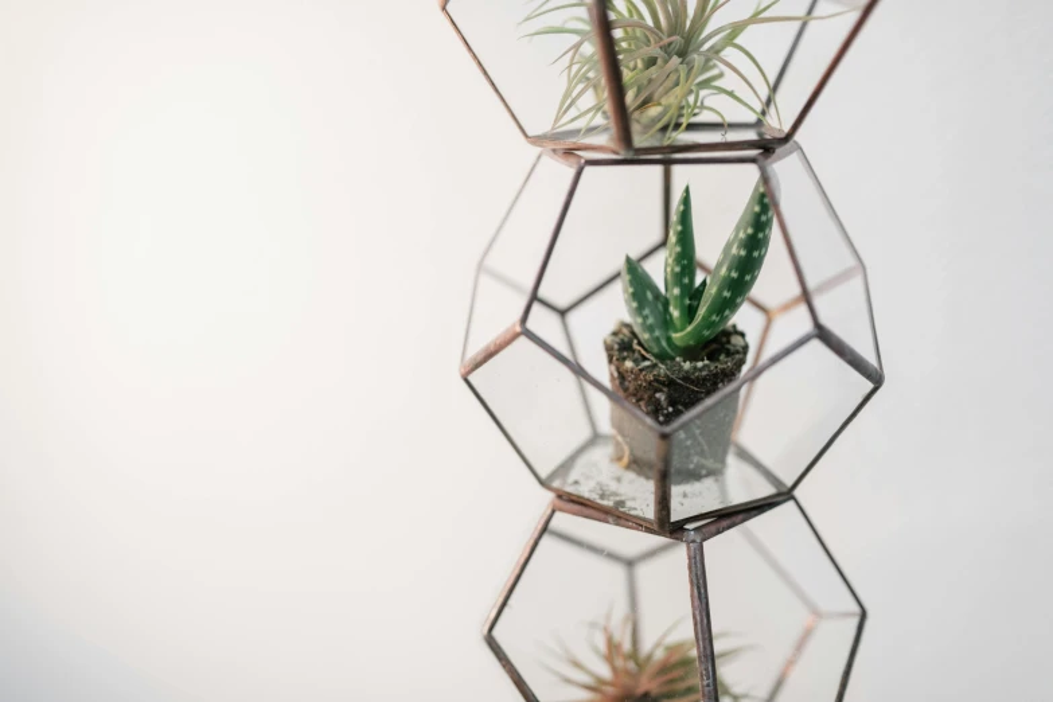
1. Straight-line distance, the copper-colored metal frame at pixel (724, 393) to the air plant at pixel (640, 669)? No need to be exact.
Approx. 170 millimetres.
2. How wide must the gripper open to fit around the copper-colored metal frame at pixel (724, 393)? No need to be exact.
Approx. 129 millimetres.
3. real length of the aloe plant at pixel (704, 299)? No need to be exact.
Approx. 65 millimetres.
4. Farther one, the copper-colored metal frame at pixel (724, 393) or the air plant at pixel (640, 669)?
The air plant.
